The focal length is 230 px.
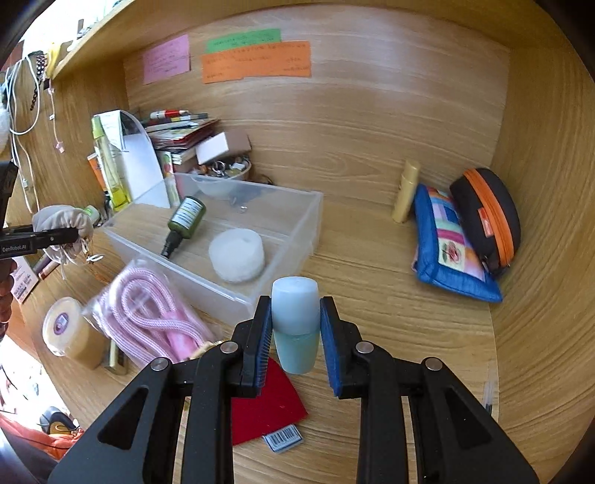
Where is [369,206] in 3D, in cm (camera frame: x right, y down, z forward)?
(13.3, -7.2, 38.6)

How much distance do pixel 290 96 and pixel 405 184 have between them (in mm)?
230

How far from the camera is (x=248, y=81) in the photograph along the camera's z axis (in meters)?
0.32

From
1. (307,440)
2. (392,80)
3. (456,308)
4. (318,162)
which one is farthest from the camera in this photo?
(318,162)

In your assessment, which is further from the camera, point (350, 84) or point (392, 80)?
point (350, 84)

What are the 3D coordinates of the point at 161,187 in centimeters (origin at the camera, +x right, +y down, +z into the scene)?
(-21.9, -9.9, 32.5)

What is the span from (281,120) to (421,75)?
0.25m

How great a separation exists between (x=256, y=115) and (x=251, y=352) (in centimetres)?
39.8

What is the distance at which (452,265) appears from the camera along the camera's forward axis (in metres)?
0.21

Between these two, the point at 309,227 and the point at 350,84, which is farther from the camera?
the point at 350,84

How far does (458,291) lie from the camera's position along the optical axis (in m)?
0.20

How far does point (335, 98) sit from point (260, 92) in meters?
0.13

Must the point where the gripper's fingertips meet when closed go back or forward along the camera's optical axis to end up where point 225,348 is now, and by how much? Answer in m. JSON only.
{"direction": "back", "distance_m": 0.056}

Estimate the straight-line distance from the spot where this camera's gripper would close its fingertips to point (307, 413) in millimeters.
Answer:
102

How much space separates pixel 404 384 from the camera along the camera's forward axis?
0.196 feet

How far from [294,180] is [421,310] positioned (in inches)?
12.26

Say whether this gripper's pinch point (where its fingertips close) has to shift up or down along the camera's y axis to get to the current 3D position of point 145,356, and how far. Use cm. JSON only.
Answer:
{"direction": "down", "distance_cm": 5.6}

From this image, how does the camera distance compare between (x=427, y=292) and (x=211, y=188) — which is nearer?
(x=427, y=292)

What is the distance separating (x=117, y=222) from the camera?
0.26 m

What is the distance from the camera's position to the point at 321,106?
0.32 metres

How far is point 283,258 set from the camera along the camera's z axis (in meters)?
0.19

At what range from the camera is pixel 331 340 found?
0.08 metres

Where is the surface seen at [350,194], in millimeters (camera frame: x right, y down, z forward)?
(103, -96, 402)

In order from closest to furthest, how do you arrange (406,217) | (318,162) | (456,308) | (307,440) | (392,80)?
(307,440) < (456,308) < (392,80) < (406,217) < (318,162)

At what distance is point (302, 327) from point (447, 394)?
7.4 cm

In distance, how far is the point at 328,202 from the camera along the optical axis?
398 millimetres

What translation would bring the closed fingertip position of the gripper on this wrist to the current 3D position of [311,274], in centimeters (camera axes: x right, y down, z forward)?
(1.9, -0.4, 15.0)
